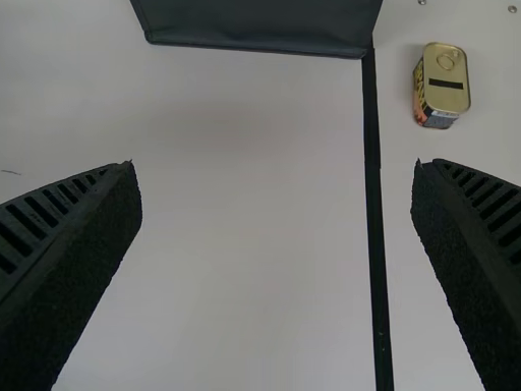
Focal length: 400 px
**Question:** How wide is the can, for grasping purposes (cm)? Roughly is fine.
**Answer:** 6

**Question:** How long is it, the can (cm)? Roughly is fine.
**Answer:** 11

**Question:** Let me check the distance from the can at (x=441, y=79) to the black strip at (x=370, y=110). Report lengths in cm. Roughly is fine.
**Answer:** 9

